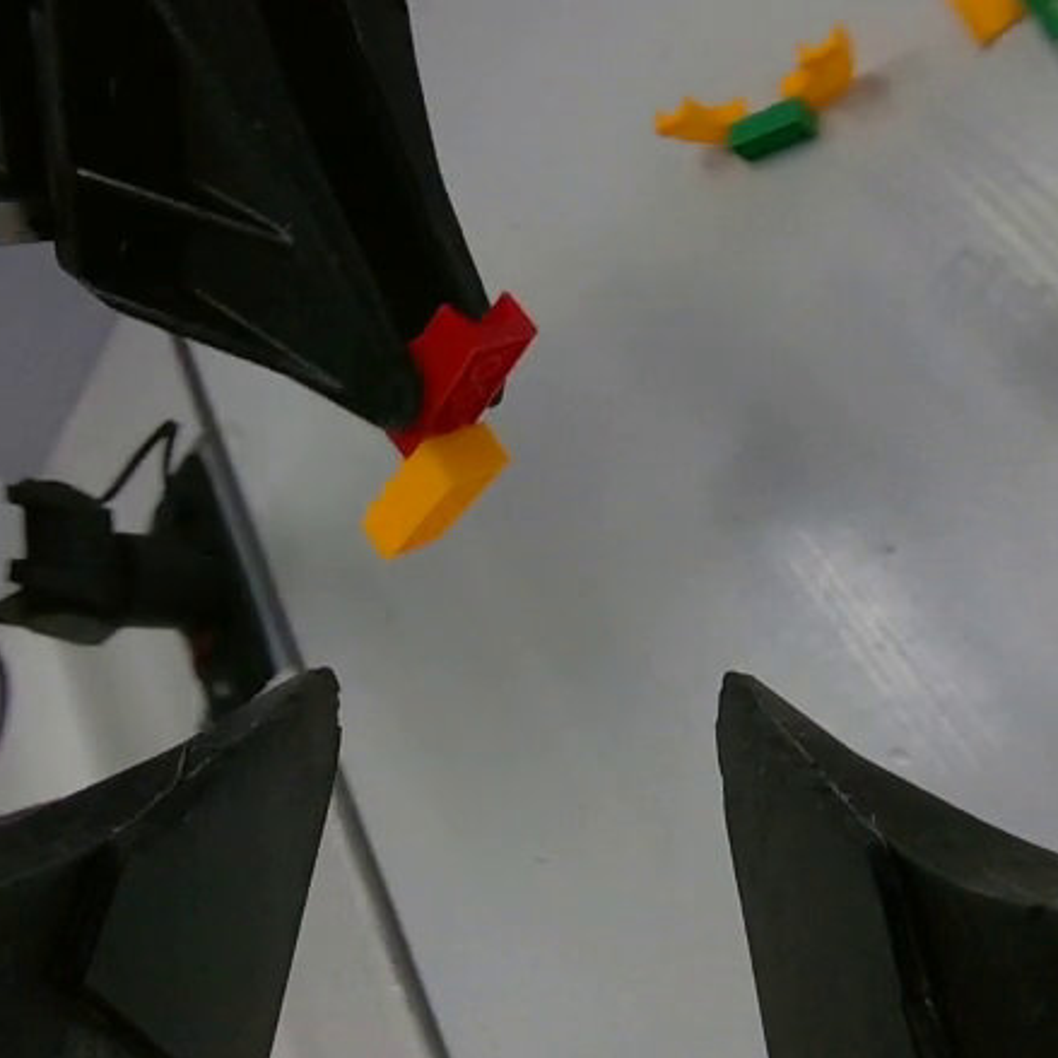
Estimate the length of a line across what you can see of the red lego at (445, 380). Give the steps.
Actual size ≈ 3.4 cm
Edge pixels: (396, 445), (510, 296)
Apparent size = sqrt((510 - 396)^2 + (445 - 296)^2) = 188 px
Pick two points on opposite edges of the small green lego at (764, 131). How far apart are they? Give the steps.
Actual size ≈ 3.4 cm
Edge pixels: (727, 146), (815, 113)
Apparent size = sqrt((815 - 727)^2 + (146 - 113)^2) = 94 px
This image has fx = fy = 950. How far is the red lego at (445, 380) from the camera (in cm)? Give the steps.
Depth = focal length * actual size / apparent size = 950 * 3.4 / 188 = 17.2 cm
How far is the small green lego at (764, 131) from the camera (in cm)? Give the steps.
Depth = focal length * actual size / apparent size = 950 * 3.4 / 94 = 34.4 cm
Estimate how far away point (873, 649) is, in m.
0.329
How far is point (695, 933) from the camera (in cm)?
36.9
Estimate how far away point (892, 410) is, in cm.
33.1
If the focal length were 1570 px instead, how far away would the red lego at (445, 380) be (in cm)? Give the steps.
Depth = focal length * actual size / apparent size = 1570 * 3.4 / 188 = 28.4 cm
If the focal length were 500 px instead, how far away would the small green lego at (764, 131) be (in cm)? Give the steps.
Depth = focal length * actual size / apparent size = 500 * 3.4 / 94 = 18.1 cm
